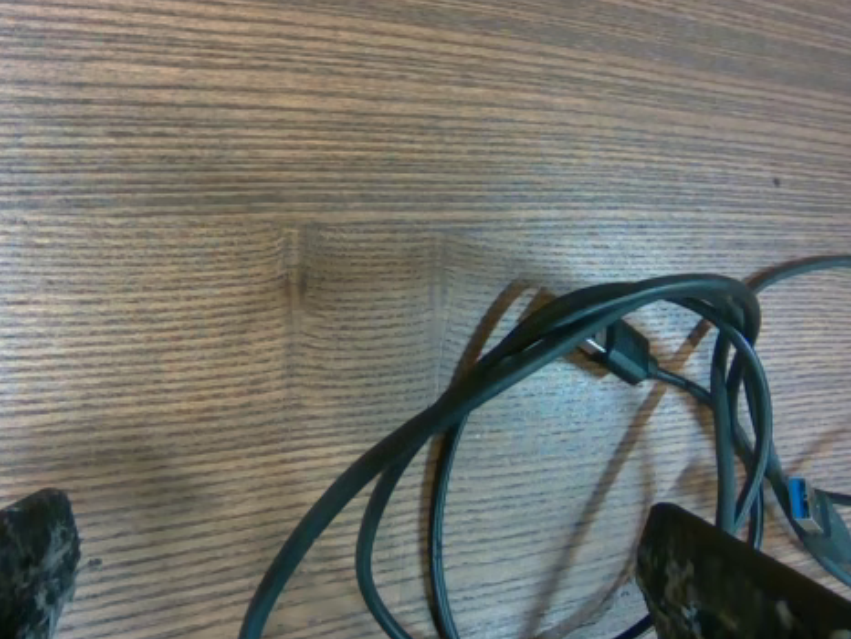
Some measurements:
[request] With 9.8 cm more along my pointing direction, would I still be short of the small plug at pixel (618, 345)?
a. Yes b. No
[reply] b
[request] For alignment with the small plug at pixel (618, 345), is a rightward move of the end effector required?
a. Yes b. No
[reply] a
